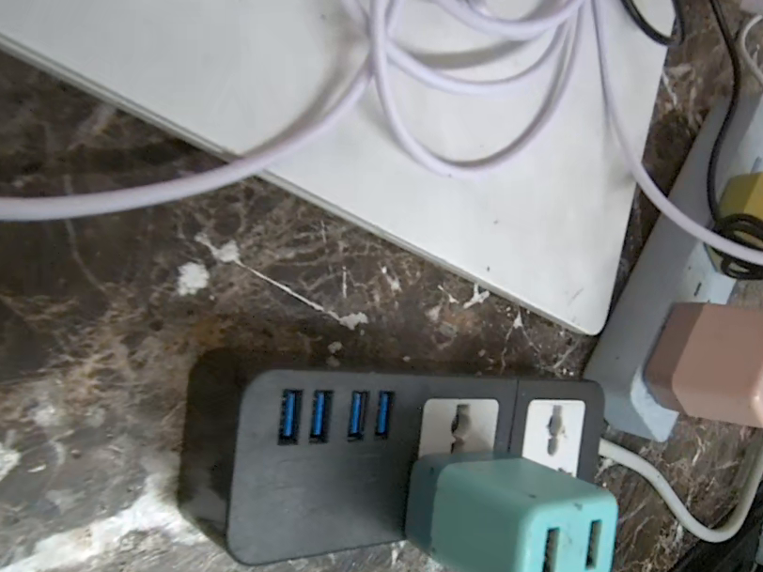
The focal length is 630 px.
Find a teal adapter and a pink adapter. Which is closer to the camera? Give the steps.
Teal adapter: pixel (518, 527), depth ≈ 15.5 cm
Pink adapter: pixel (727, 363), depth ≈ 24.0 cm
Compare the depths: 15.5 < 24.0
Closer: teal adapter
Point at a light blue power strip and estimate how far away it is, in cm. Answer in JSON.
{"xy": [634, 361], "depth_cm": 26.6}
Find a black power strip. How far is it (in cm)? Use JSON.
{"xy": [341, 467], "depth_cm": 17.3}
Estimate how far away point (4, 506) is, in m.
0.151
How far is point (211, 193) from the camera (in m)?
0.175
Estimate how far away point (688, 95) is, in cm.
32.3
